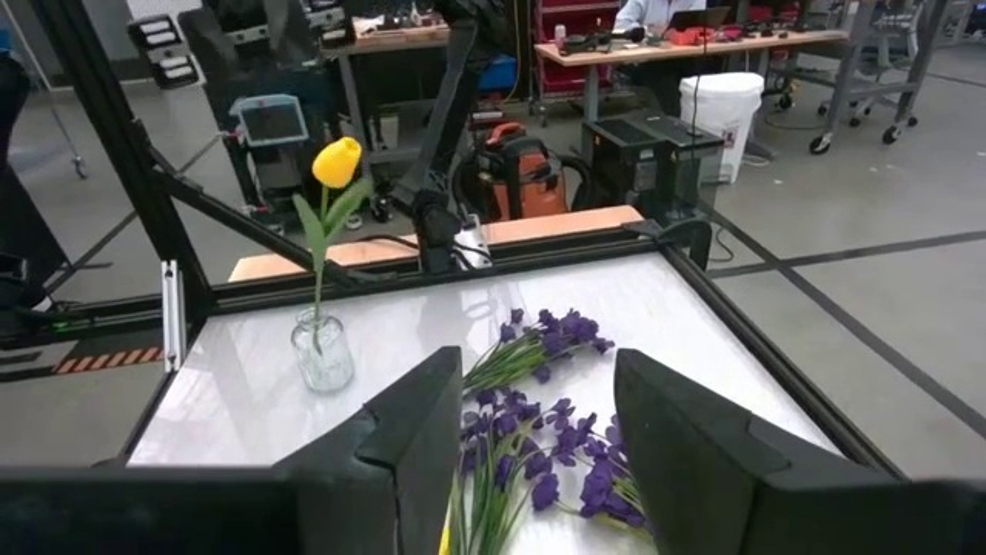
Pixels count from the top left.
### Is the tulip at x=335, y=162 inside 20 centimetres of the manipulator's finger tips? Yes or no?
no

